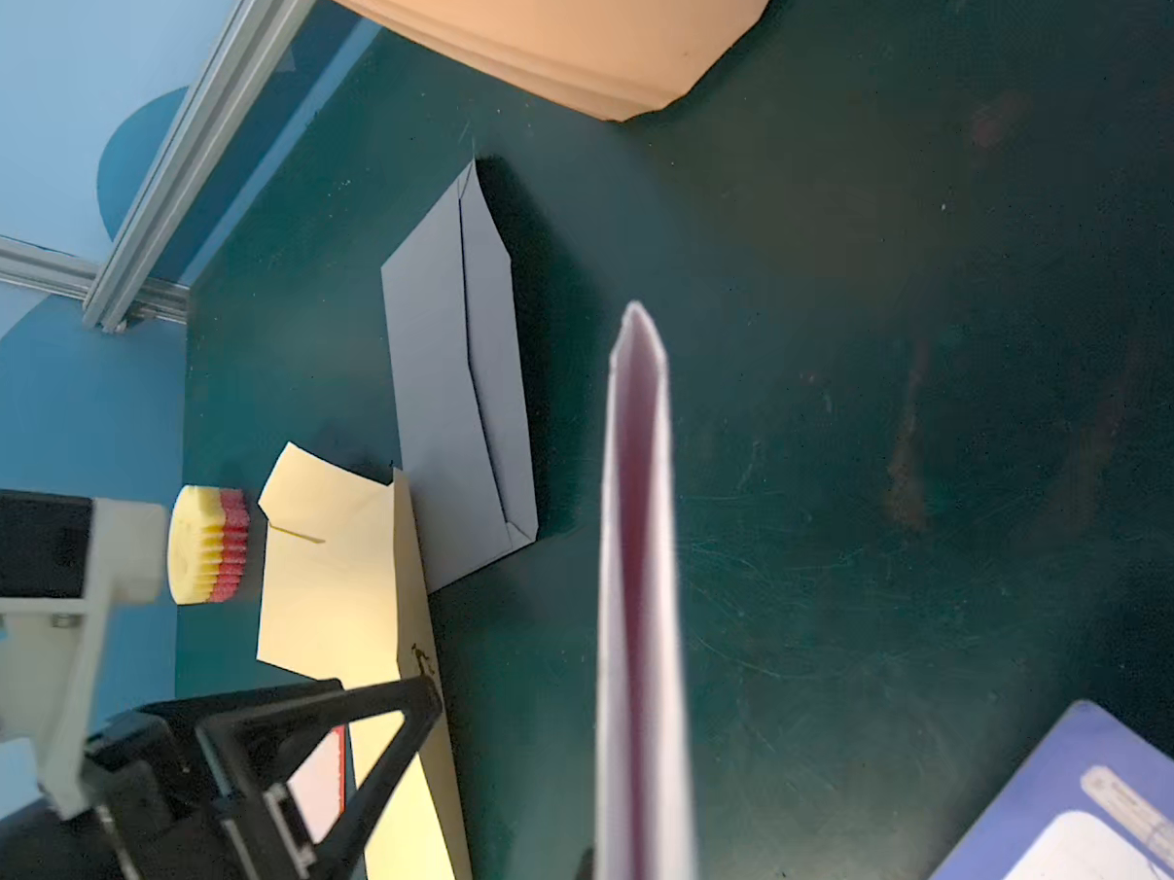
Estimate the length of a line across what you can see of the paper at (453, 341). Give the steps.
Real size ≈ 21.3 cm
Opposite edges: (438, 202), (478, 568)
Apparent size = √((478 - 438)² + (568 - 202)²) = 368 px
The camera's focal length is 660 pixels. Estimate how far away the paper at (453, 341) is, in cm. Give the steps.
Depth = focal length · real size / apparent size = 660 · 21.3 / 368 = 38.2 cm
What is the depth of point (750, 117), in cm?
25.4
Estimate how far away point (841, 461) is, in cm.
21.9
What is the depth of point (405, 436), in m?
0.407
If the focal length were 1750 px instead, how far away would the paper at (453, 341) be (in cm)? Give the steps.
Depth = focal length · real size / apparent size = 1750 · 21.3 / 368 = 101.3 cm
